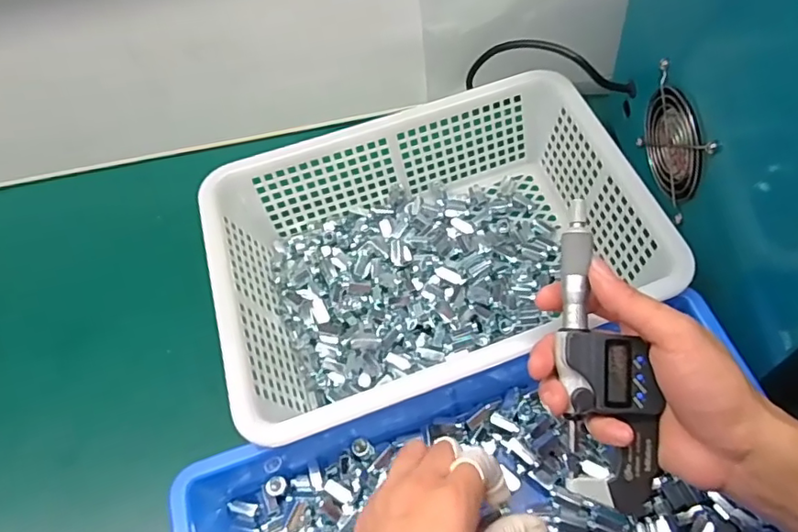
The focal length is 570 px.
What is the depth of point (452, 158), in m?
0.409
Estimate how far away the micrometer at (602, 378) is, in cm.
30.7
